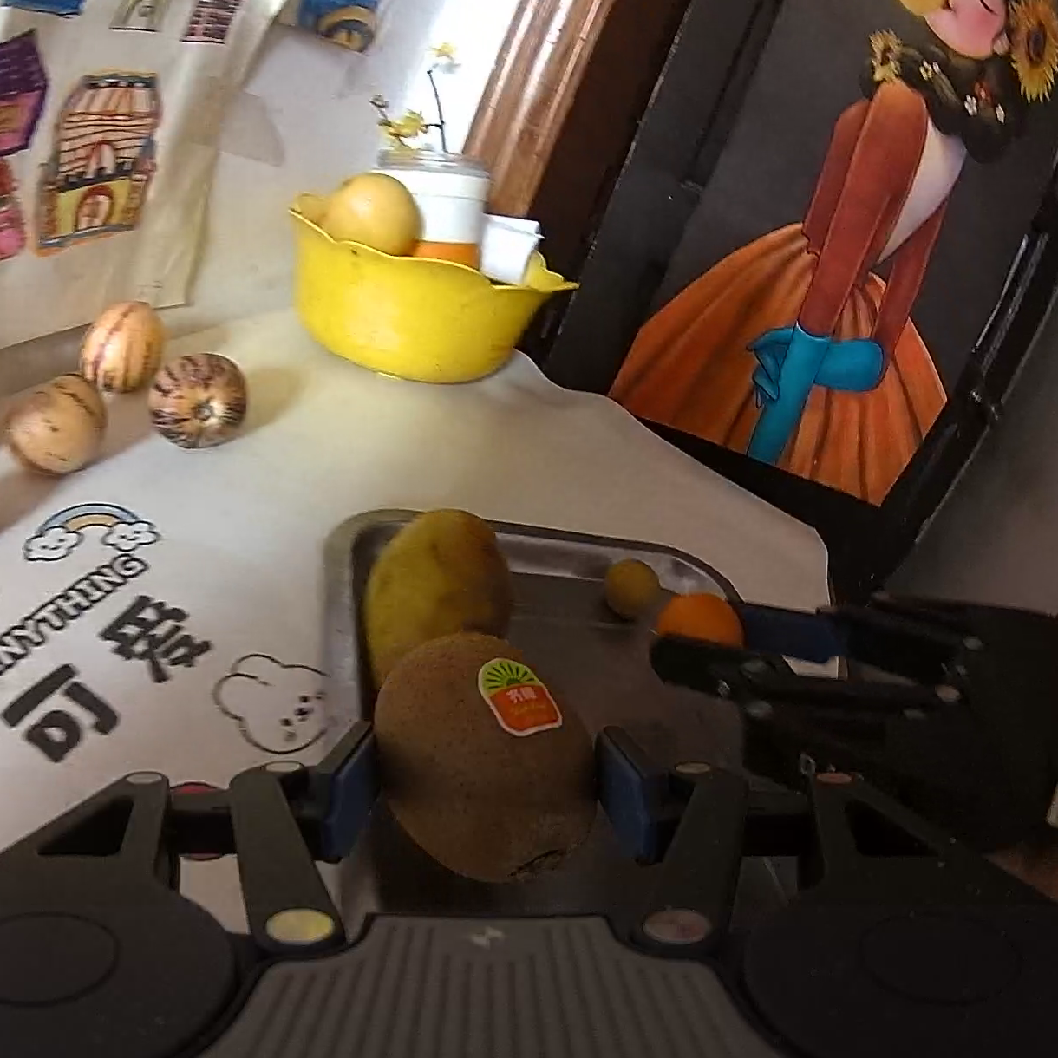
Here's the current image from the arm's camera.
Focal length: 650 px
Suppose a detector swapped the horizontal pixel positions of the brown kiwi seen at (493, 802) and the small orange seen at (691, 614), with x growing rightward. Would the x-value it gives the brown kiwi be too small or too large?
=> Too large.
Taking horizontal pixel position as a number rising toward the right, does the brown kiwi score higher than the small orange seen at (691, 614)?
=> No.
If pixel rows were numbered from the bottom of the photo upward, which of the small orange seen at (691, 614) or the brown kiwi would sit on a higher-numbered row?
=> The small orange.
